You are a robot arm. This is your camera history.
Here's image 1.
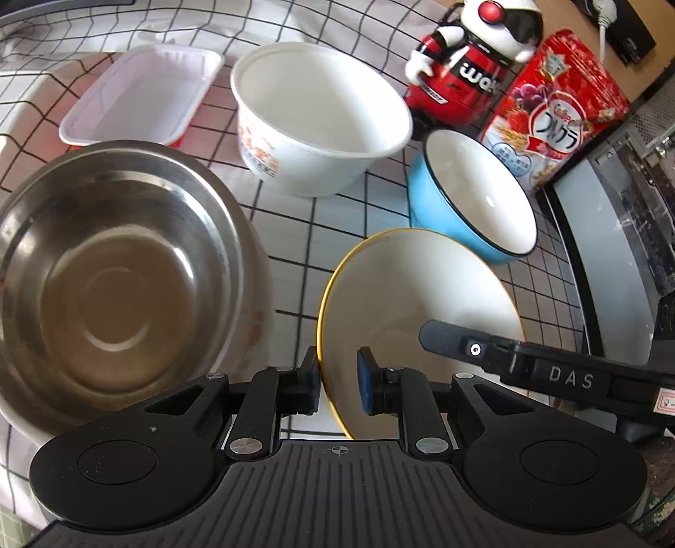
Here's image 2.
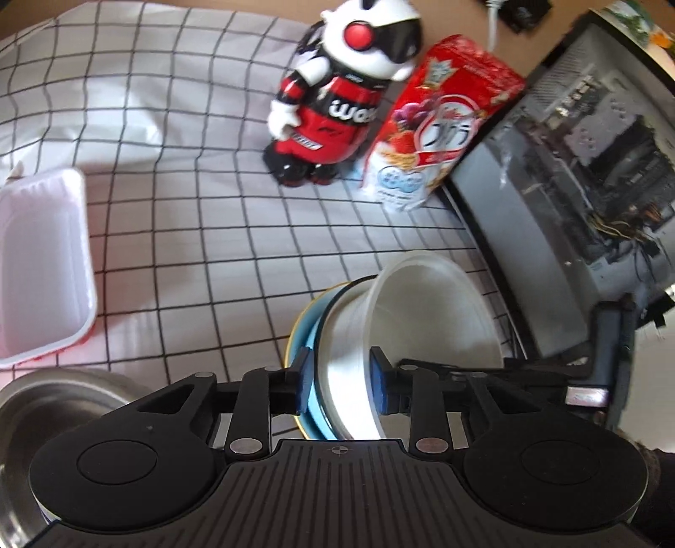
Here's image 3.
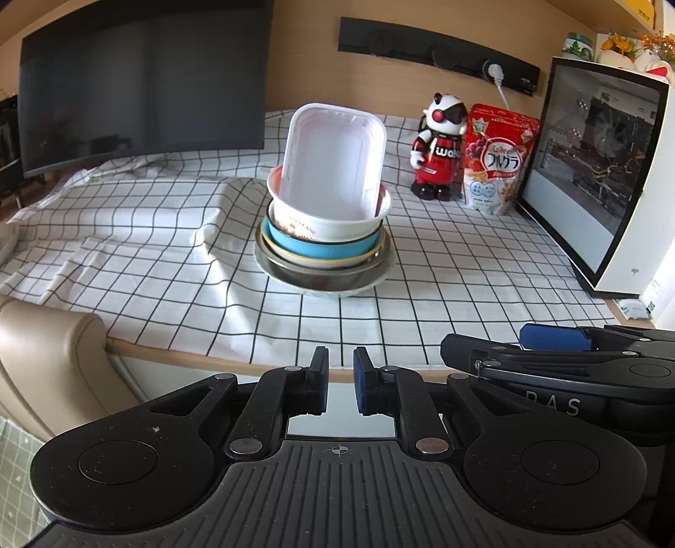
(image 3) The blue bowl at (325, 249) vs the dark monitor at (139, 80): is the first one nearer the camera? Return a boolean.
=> true
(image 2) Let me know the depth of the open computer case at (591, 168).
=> 29.4 cm
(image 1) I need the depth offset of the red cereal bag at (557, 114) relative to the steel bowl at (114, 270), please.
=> 12.6 cm
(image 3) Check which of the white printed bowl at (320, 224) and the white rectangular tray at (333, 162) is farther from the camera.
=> the white rectangular tray
